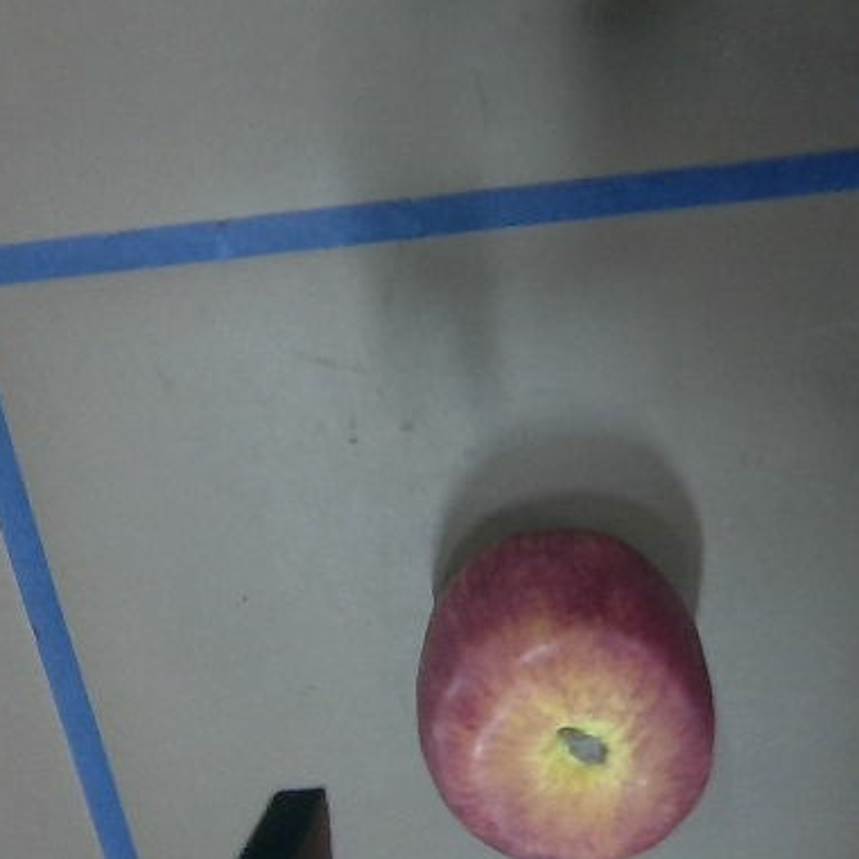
Question: How far does the arm still need to advance before the fingertips are even with the apple?
Answer: Roughly 6.9 cm.

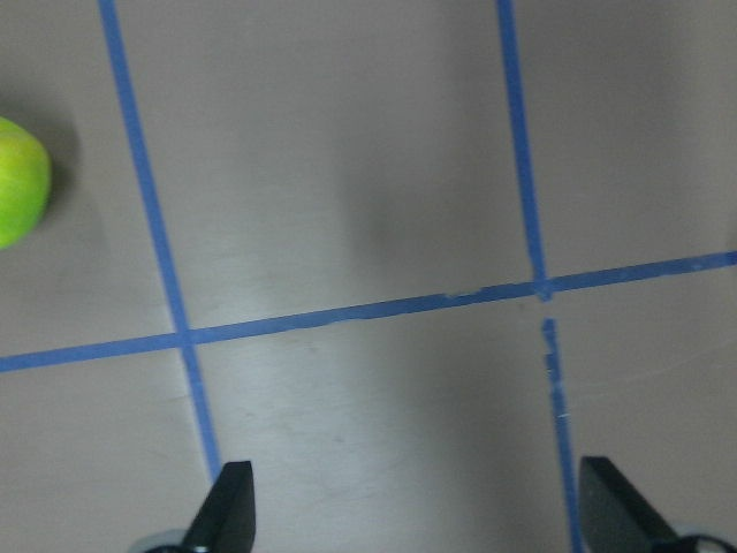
Question: How far does the arm still need to advance before the fingertips are even with the green apple?
Answer: Roughly 15.5 cm.

